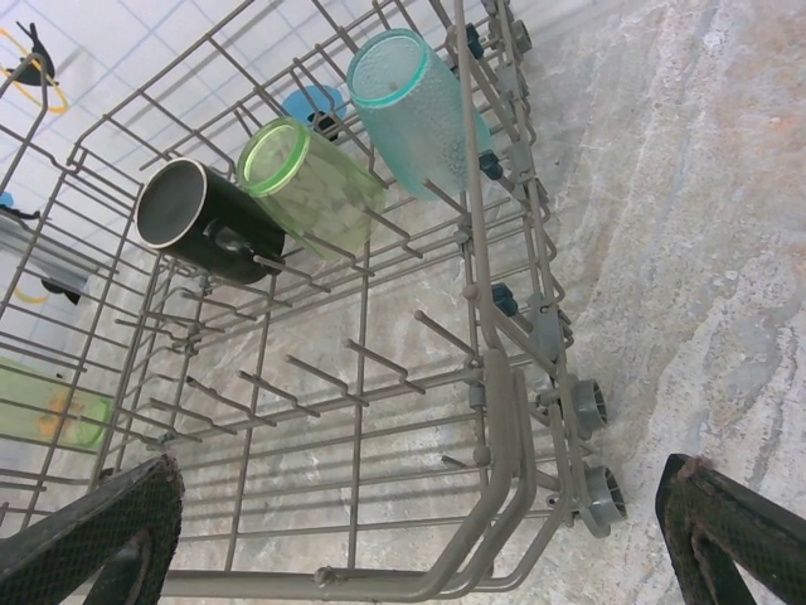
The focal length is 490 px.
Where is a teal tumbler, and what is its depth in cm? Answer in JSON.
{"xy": [404, 88], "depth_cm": 29.4}
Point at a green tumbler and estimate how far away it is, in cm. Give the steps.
Pixel: (309, 185)
Endpoints: (250, 139), (368, 235)
Size in the image = sqrt((368 - 250)**2 + (235 - 139)**2) = 152 px
Actual size ~ 11.7 cm
Distance = focal length * actual size / size in the image = 490 * 11.7 / 152 = 37.7 cm
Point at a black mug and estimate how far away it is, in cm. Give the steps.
Pixel: (194, 217)
Endpoints: (142, 191), (281, 250)
Size in the image = sqrt((281 - 142)**2 + (250 - 191)**2) = 151 px
Actual size ~ 12.5 cm
Distance = focal length * actual size / size in the image = 490 * 12.5 / 151 = 40.6 cm
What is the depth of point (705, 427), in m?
0.246
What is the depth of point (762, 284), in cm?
26.1
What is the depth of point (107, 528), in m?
0.073
